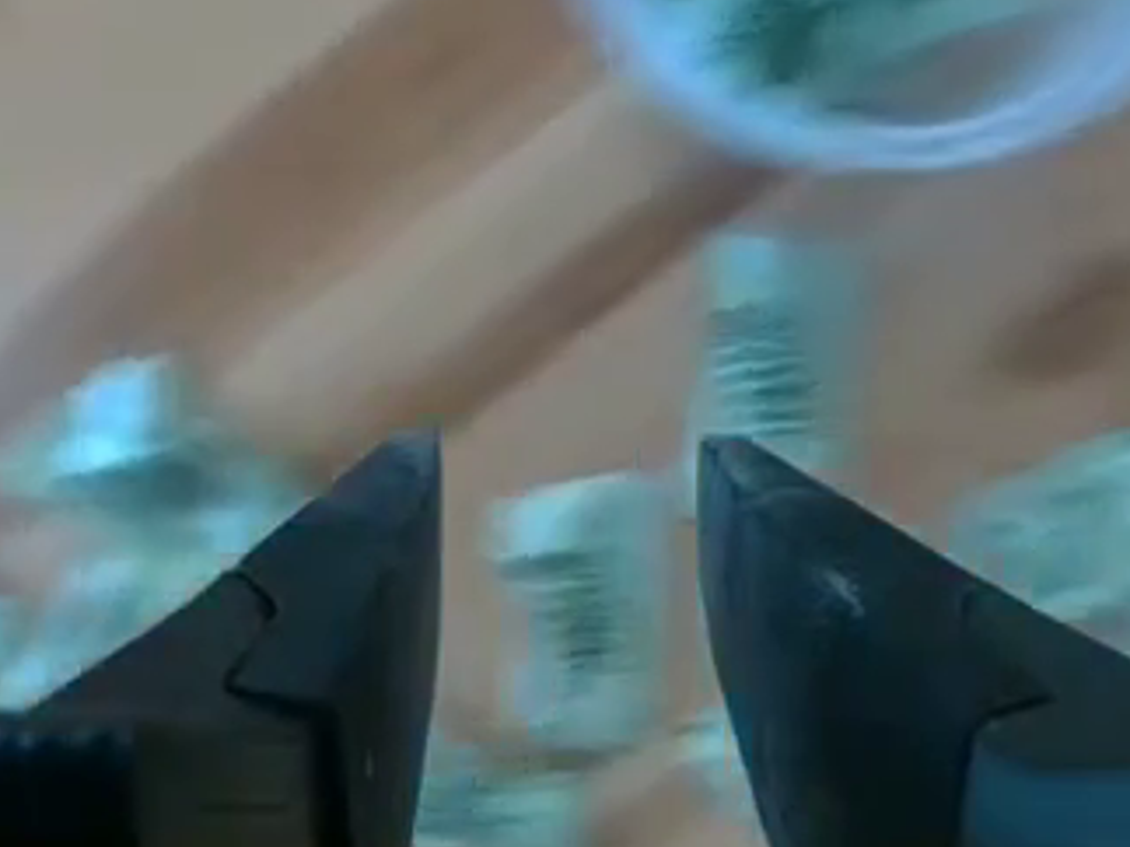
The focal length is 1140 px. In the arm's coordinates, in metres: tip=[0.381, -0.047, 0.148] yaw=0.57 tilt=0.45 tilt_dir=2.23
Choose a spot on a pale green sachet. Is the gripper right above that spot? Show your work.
Pale green sachet: at (578, 533)
Going straight down, the gripper lands at: (555, 449)
Error right in the image ≈ 0.005 m
Error up in the image ≈ -0.018 m
Image right, in the arm's axes = (cos(yaw), sin(yaw)) = (cos(0.57), sin(0.57)) = (0.842, 0.540)
Image up, in the arm's axes = (-sin(yaw), cos(yaw)) = (-0.540, 0.842)
Move = error right × image right + error up × image up = 0.005 × (0.842, 0.540) + (-0.018) × (-0.540, 0.842) = (0.014, -0.012) m
Goal = tip + move = (0.381, -0.047) + (0.014, -0.012) = (0.395, -0.059) m
Distance to move = √(0.014² + (-0.012)²) = 0.018 m
Lined up (within 0.02 m)? 0.018 < 0.02, so yes
